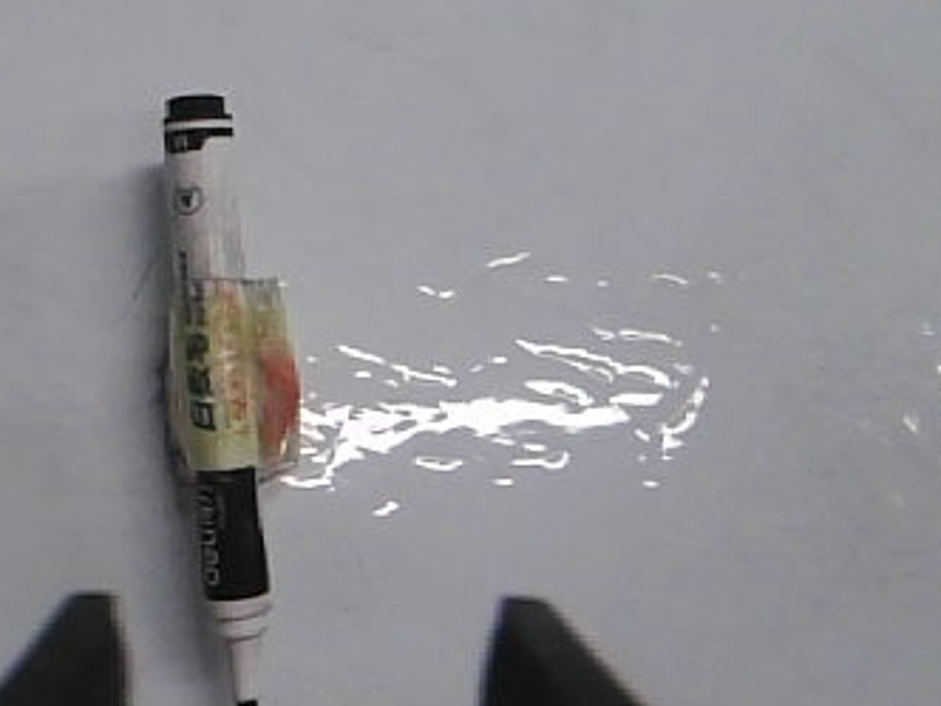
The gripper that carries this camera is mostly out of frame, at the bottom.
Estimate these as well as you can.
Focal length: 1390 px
Where's the whiteboard at pixel (715, 77) relative to you, gripper frame, all three ways?
Options: 102 mm to the right, 3 mm up, 234 mm forward | 102 mm to the left, 3 mm up, 234 mm forward
102 mm to the right, 3 mm up, 234 mm forward

Current distance from fingertips to the marker at pixel (219, 426)?
Options: 180 mm | 332 mm
180 mm

